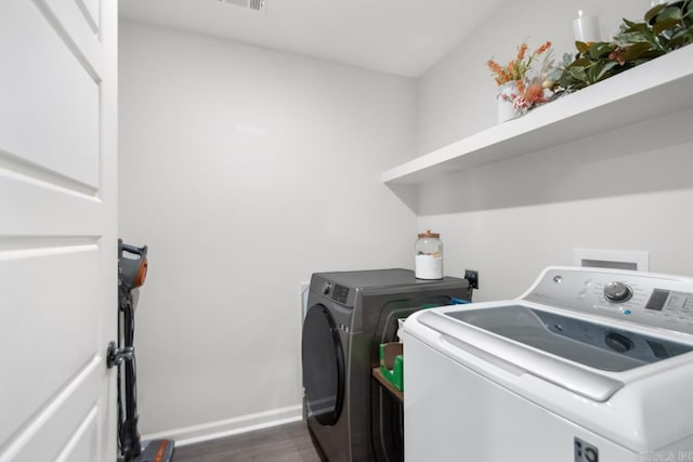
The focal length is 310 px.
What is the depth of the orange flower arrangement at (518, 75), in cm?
137.9
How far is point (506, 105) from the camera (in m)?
1.375
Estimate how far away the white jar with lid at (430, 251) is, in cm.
172.3
